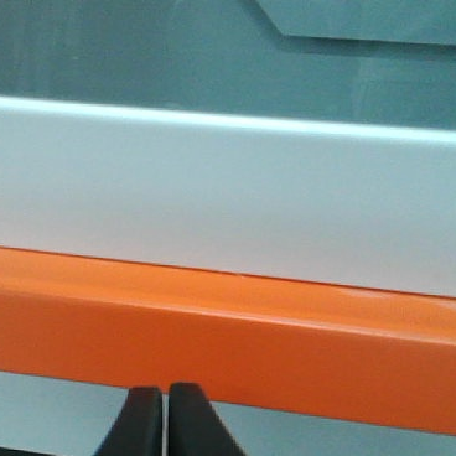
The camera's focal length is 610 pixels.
The orange bar left of the gripper? (yes/no)
=> no
Tell me how far into the scene the orange bar sits, measured from the camera.
=> It's roughly 5.1 inches from the lens.
If I want the jaws centered on the orange bar vertically in the wrist view, how far up or down do I go?
=> Looks like 0.3 inches up.
